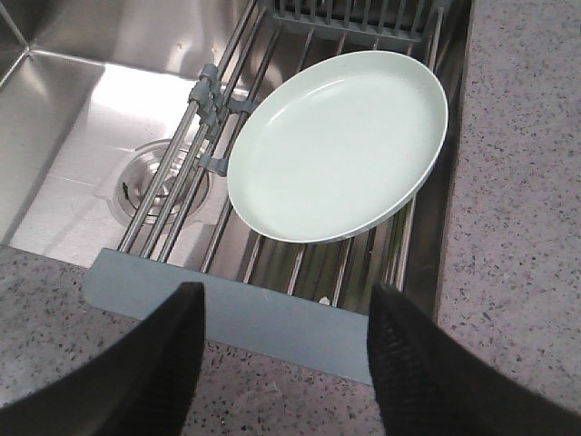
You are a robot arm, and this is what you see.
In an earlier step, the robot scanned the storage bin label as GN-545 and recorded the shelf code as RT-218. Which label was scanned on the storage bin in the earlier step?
The storage bin label was scanned as GN-545.

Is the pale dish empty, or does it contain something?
Empty

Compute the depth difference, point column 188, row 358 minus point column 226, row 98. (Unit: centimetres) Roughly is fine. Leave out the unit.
-32

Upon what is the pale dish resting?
On the metal rack

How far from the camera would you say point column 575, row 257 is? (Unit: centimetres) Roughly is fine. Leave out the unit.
26

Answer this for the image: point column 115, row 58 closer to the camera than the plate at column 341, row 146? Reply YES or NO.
NO

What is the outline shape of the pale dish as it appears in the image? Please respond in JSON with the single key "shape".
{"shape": "oval"}

